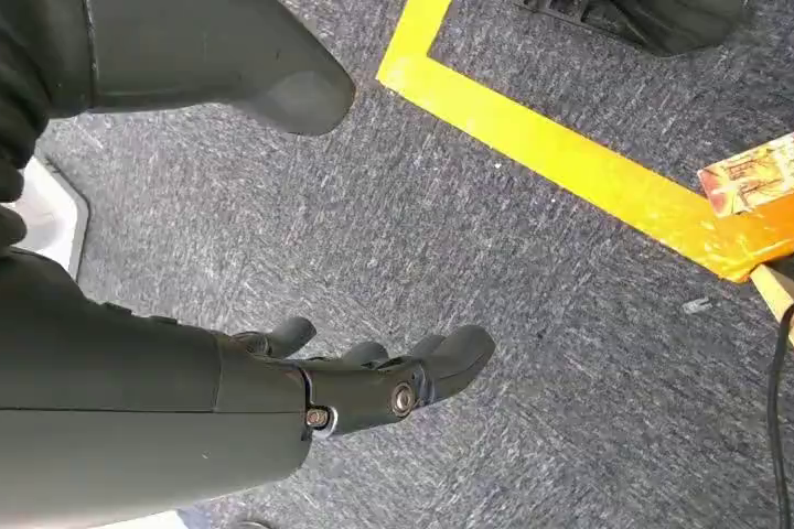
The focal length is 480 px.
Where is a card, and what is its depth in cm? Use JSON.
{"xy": [758, 175], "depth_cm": 63.2}
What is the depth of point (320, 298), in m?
1.079
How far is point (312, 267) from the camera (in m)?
1.081
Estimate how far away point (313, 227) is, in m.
1.072
